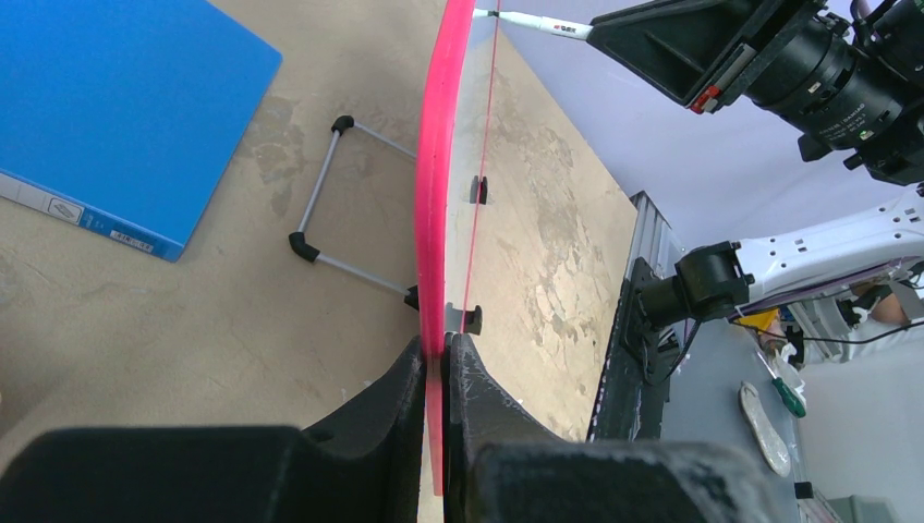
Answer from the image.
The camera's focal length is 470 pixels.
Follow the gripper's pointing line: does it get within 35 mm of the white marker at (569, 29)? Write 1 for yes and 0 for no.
0
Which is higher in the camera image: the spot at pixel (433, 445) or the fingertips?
the fingertips
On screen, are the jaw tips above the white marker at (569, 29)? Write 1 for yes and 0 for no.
0
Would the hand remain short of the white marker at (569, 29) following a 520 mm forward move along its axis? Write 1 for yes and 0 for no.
0
